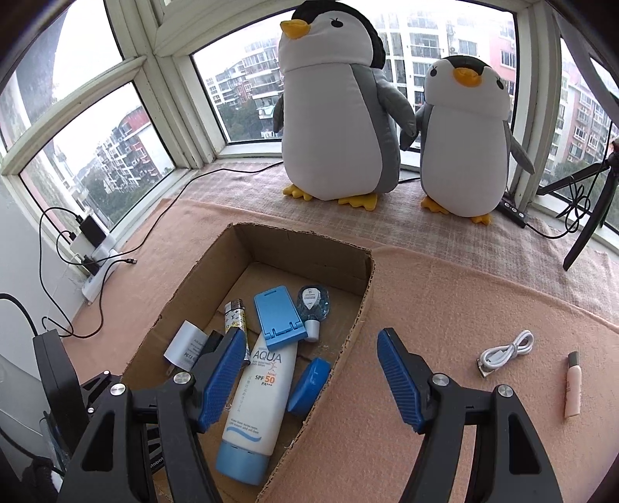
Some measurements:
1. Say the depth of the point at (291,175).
345 mm.
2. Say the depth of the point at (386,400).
174 mm.
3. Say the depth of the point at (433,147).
234 mm.
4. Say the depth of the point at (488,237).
248 mm.
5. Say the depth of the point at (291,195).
376 mm.
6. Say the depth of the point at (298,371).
200 mm.
